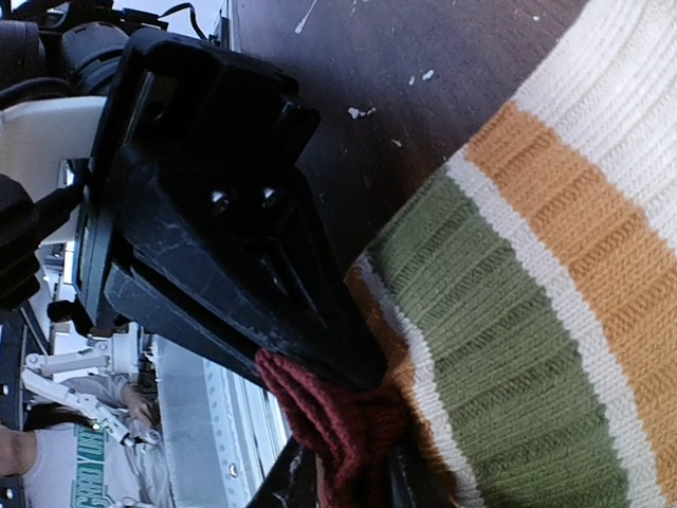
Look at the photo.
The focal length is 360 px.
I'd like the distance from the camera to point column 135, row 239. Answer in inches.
Close to 3.2 in.

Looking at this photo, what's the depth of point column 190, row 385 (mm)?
Its depth is about 318 mm.

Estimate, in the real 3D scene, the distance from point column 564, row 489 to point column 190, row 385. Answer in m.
Straight line: 0.342 m.

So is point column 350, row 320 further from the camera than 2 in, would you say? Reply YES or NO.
YES

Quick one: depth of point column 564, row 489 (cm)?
That's 5.0 cm.

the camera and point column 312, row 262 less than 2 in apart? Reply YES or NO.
NO

